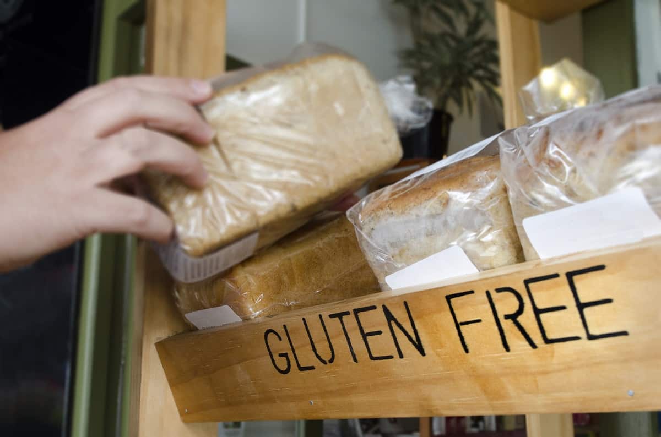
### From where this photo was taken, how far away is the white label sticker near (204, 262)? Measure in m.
0.679 meters

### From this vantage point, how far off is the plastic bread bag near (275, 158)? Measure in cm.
66.1 centimeters

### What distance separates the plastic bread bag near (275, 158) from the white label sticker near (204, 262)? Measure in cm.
10.1 centimeters

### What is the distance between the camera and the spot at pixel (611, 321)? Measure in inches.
21.6 inches

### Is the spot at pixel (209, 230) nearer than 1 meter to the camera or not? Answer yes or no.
yes

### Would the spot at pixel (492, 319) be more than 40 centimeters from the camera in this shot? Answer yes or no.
yes

